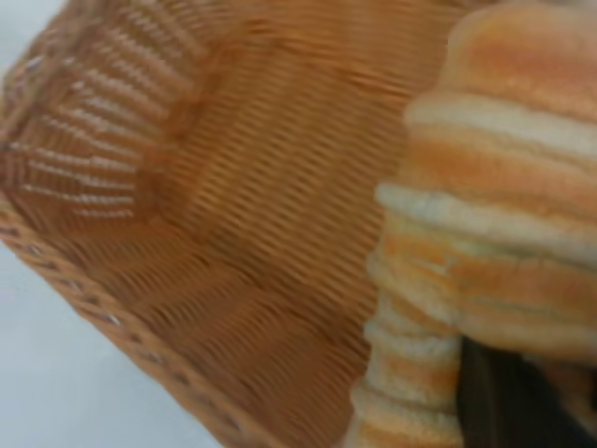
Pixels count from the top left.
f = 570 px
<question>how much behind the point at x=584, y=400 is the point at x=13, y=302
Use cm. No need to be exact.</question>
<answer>25 cm</answer>
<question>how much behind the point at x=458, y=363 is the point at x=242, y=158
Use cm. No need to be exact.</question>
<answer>22 cm</answer>
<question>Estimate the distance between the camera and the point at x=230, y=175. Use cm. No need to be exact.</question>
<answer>32 cm</answer>
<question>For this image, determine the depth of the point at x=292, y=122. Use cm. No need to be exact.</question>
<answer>32 cm</answer>
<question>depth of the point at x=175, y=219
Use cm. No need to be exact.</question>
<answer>33 cm</answer>
